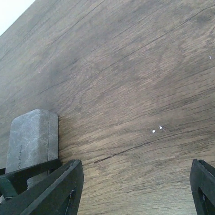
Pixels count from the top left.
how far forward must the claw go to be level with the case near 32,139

Close to 10.6 centimetres.

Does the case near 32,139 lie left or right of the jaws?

It's left for the case near 32,139.

